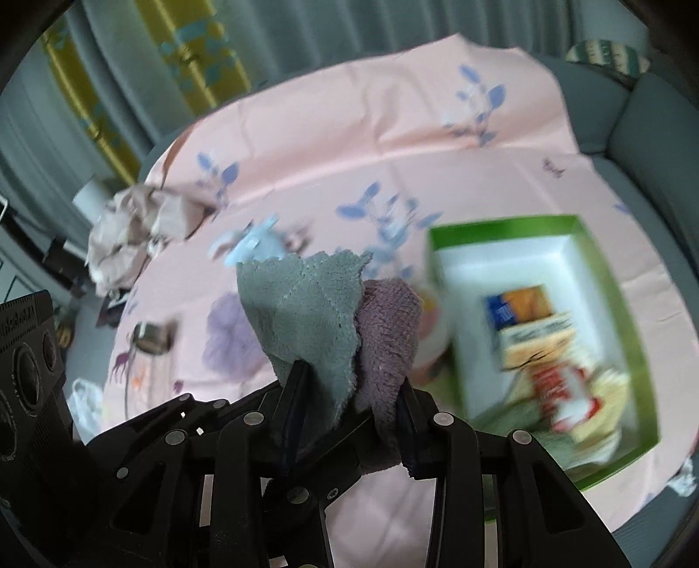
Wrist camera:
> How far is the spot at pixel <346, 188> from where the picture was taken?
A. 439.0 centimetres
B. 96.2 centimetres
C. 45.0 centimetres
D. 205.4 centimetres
C
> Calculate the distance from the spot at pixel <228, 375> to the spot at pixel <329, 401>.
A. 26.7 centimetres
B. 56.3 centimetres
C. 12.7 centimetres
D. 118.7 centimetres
A
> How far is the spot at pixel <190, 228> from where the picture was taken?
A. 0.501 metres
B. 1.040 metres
A
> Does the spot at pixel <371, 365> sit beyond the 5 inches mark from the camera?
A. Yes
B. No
B
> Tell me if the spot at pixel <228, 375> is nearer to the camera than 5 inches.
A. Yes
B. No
B
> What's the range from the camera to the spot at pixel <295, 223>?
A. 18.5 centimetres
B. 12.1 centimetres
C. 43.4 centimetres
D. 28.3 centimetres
C
